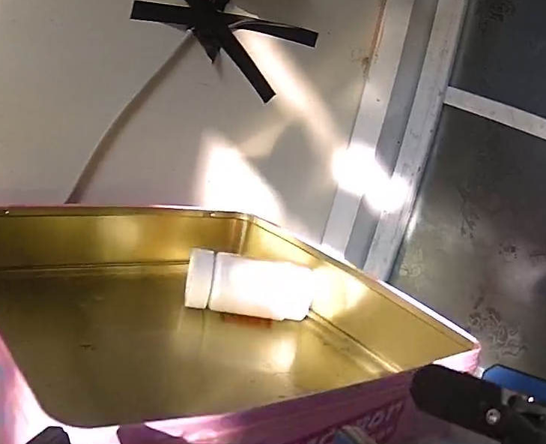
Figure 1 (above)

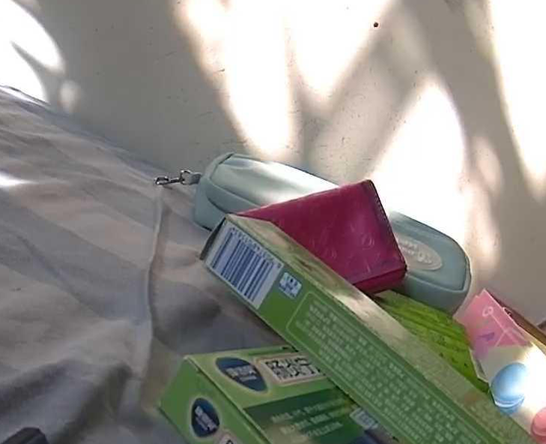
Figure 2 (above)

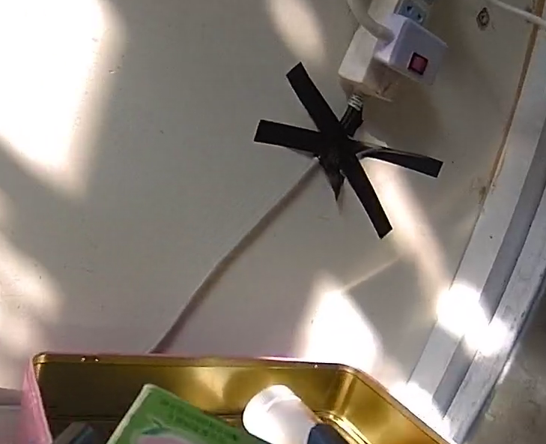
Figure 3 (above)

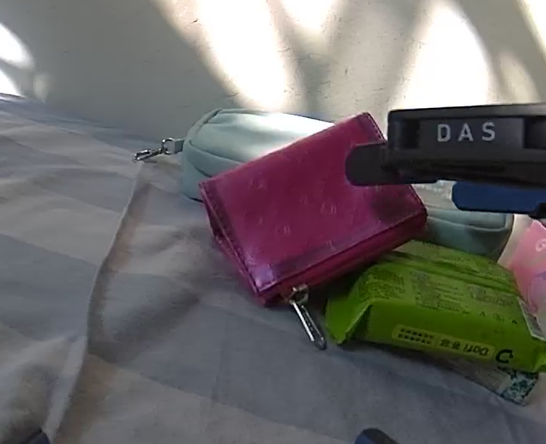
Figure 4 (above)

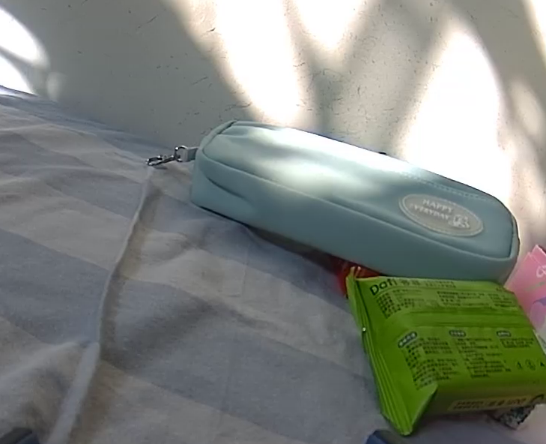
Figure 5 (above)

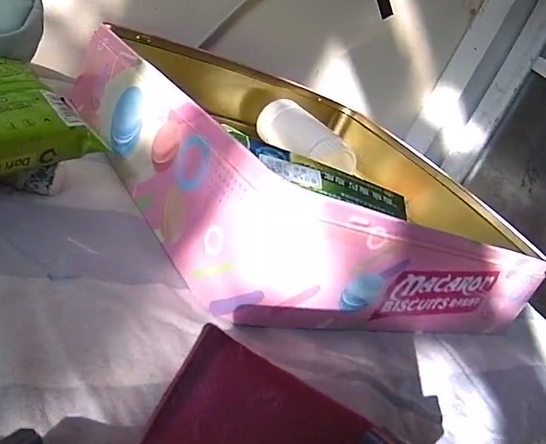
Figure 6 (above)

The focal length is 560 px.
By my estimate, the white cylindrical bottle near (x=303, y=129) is 51 cm from the camera.
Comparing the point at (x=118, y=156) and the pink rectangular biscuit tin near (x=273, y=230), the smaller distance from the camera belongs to the pink rectangular biscuit tin near (x=273, y=230).
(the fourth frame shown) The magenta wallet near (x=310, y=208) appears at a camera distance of 27 cm.
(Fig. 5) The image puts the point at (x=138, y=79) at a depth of 45 cm.
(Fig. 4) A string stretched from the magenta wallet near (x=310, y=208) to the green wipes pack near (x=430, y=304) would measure 7 cm.
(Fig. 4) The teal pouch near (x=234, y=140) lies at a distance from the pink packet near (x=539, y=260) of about 25 cm.
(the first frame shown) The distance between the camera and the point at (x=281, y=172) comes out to 68 cm.
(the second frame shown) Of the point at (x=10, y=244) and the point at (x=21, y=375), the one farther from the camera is the point at (x=10, y=244).
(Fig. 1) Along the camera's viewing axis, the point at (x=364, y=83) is 72 cm out.
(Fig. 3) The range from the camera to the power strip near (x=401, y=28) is 40 cm.
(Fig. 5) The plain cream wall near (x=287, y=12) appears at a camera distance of 43 cm.
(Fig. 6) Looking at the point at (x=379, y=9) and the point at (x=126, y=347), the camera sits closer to the point at (x=126, y=347).
